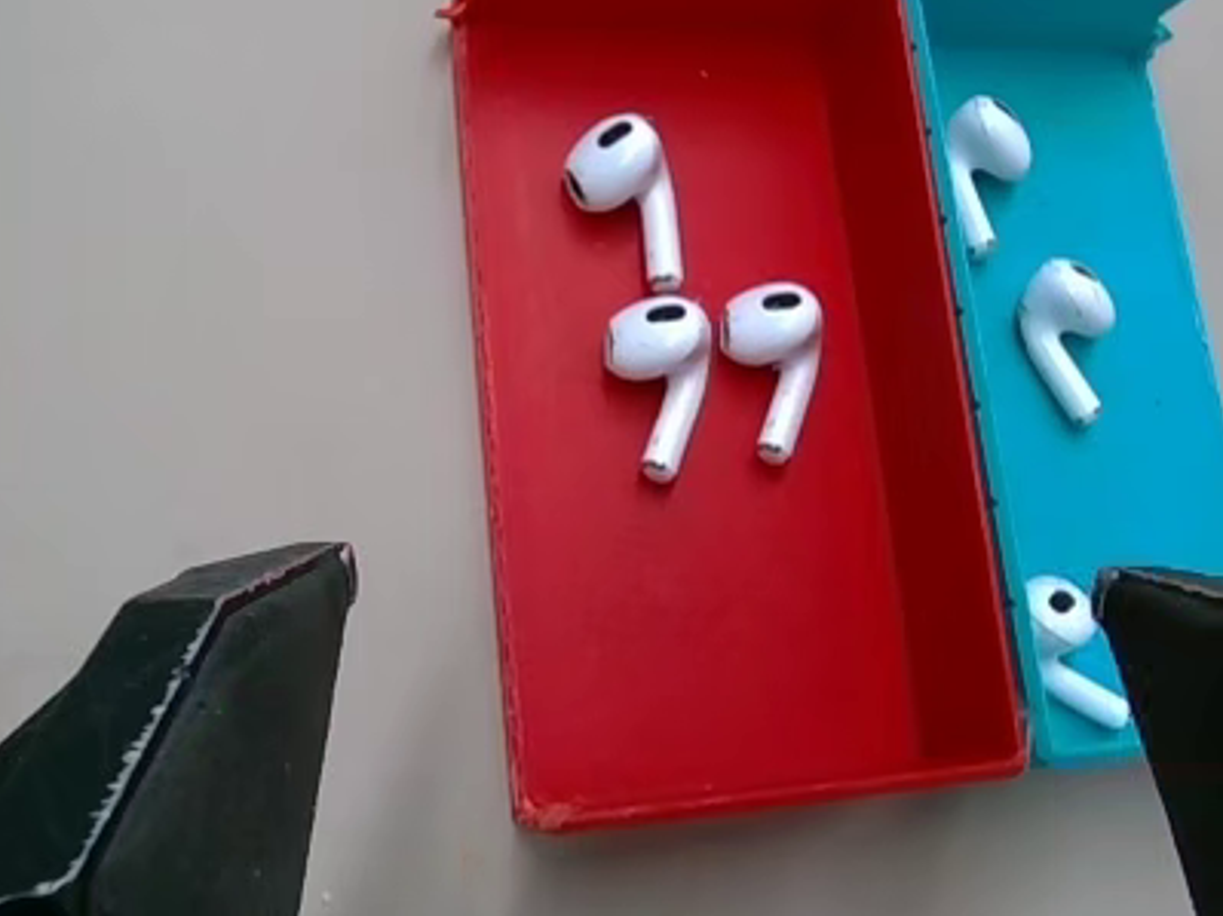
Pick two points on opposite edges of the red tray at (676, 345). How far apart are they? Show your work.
Actual span: about 7.8 cm
Endpoints: (481, 364), (954, 319)
Span in the image = sqrt((954 - 481)^2 + (364 - 319)^2) = 475 px
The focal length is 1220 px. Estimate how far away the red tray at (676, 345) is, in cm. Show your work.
Distance = focal length * actual span / span in the image = 1220 * 7.8 / 475 = 20.0 cm
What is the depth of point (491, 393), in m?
0.200
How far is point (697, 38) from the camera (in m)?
0.225
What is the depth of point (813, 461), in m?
0.212
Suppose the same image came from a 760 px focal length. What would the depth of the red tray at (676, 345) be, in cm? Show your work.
Distance = focal length * actual span / span in the image = 760 * 7.8 / 475 = 12.5 cm
